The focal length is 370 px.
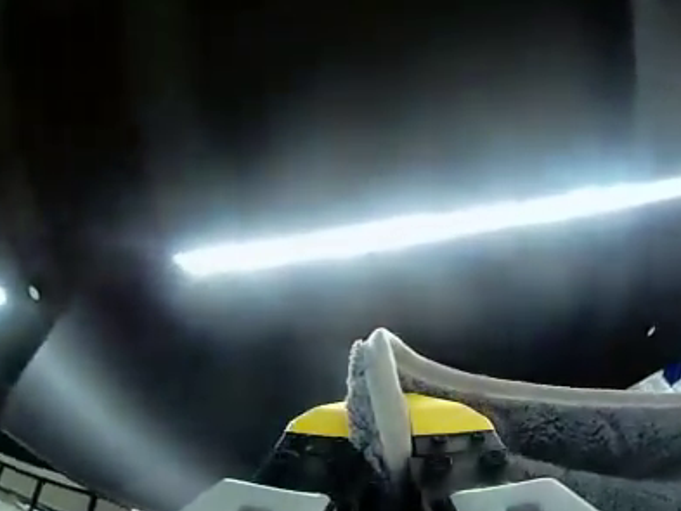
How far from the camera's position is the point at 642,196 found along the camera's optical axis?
65.56 inches

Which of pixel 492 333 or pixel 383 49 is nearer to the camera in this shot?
pixel 383 49

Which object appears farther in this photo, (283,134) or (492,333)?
(492,333)

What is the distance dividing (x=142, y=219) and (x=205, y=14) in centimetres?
104.9

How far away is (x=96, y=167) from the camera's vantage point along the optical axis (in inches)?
61.69

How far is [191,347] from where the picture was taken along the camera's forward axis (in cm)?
207.5

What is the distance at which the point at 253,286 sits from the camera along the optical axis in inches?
76.40

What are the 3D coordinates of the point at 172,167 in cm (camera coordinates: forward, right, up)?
(160.9, -82.4, 41.2)

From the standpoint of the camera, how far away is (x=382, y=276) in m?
2.00

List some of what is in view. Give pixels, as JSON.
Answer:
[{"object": "railing", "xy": [12, 496]}]

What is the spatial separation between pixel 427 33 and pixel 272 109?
30.51 inches

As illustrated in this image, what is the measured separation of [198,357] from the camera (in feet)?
6.91

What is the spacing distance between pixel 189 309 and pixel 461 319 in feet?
5.36

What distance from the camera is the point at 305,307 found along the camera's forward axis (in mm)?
2034

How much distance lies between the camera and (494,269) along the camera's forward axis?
2.03 metres

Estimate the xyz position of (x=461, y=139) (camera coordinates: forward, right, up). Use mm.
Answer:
(1630, 577, 558)

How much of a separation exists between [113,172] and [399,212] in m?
1.50

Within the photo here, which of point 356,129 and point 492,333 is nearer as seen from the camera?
point 356,129
